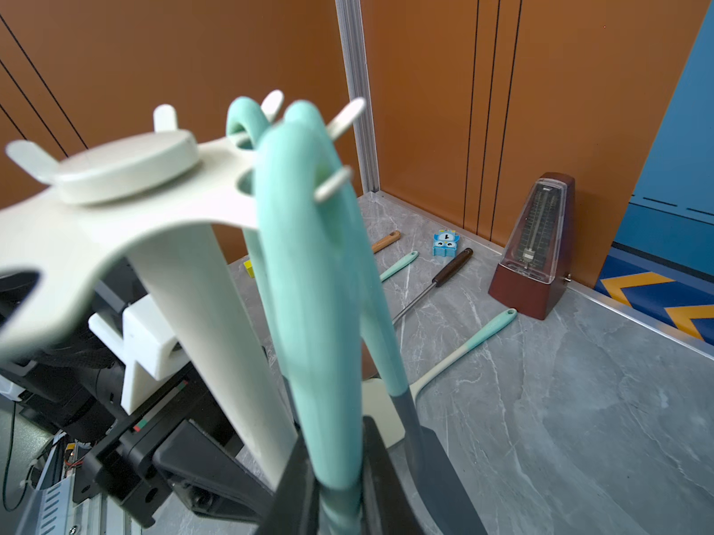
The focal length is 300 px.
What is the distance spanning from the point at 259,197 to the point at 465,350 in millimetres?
473

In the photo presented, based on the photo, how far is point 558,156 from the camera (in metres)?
0.50

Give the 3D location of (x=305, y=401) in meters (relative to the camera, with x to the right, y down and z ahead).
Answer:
(-0.011, 0.025, 0.060)

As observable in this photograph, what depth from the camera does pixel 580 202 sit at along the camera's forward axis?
506mm

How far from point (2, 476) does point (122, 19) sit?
719 mm

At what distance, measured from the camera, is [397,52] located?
66.2 cm

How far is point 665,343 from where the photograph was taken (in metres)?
0.45

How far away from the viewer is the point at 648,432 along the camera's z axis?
0.37 m

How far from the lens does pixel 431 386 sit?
0.44 metres

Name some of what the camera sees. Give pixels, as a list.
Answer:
- spatula (305, 277)

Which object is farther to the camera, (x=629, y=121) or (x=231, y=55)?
(x=231, y=55)

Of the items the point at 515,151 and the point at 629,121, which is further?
the point at 515,151

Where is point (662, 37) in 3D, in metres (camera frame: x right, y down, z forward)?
(0.346, -0.244, 0.356)

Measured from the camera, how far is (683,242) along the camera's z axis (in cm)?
43.0

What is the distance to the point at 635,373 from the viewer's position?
420mm

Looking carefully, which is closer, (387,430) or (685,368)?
(387,430)

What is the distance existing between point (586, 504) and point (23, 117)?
95.0 cm

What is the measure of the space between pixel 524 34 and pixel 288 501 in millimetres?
607
